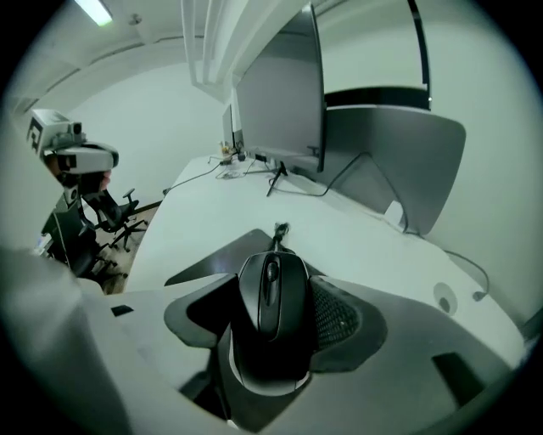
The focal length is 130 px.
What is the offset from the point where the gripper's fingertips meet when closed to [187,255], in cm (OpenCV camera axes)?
(-16.2, 2.7, 11.8)

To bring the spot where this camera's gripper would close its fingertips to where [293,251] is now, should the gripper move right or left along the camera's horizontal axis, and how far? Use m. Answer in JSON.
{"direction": "right", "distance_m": 0.048}

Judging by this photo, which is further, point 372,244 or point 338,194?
point 338,194

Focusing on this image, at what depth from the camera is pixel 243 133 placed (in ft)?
2.147

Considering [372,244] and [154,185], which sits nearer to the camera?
[372,244]

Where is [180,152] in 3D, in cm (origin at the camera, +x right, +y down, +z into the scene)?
(-163.4, -112.6, 188.5)

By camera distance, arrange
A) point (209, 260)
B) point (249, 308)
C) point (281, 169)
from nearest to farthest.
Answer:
point (249, 308), point (209, 260), point (281, 169)

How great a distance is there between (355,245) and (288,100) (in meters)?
0.363

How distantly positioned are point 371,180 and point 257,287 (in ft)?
1.154

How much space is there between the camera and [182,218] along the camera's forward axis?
0.337 metres

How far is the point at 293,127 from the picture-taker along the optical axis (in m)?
0.283

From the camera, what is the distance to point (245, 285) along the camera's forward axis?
8.7 cm

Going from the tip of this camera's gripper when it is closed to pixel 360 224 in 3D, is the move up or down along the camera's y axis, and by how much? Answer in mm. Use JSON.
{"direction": "up", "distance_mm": 31}

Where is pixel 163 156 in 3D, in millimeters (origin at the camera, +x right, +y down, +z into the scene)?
(-1935, -1049, 1779)

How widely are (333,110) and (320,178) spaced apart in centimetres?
23.4

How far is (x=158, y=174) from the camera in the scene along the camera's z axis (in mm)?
1871

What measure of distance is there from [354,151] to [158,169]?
2850mm

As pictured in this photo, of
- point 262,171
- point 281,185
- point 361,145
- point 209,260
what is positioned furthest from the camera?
point 262,171

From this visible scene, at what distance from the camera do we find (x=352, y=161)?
0.280m

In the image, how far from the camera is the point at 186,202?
0.426 m

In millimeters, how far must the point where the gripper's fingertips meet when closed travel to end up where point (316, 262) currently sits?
131

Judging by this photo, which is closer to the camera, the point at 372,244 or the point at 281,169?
the point at 372,244

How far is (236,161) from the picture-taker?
36.22 inches

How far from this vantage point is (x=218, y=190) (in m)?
0.491

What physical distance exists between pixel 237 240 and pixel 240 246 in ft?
0.068

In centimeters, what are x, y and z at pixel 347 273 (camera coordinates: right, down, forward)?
(12.1, 9.4, 17.8)

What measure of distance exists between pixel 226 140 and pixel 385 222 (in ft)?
5.145
